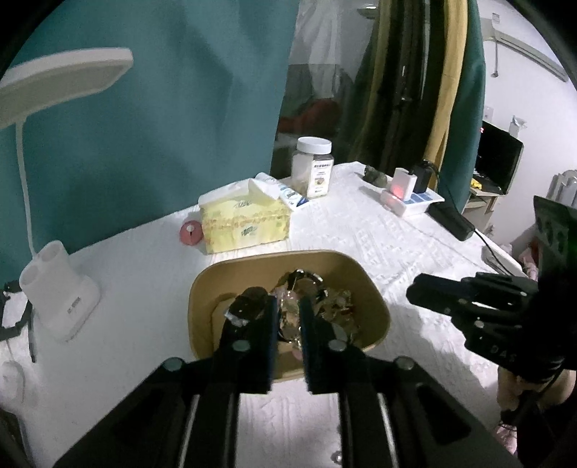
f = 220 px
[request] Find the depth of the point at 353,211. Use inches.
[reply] About 16.2 in.
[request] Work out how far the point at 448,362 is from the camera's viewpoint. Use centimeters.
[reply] I'd estimate 17.9 cm.
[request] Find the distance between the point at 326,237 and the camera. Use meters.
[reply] That's 0.342 m.
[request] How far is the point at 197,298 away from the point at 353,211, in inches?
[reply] It's about 13.0 in.
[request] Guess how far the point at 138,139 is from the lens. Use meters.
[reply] Estimated at 0.233 m.
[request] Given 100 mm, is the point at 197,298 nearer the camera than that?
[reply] No.
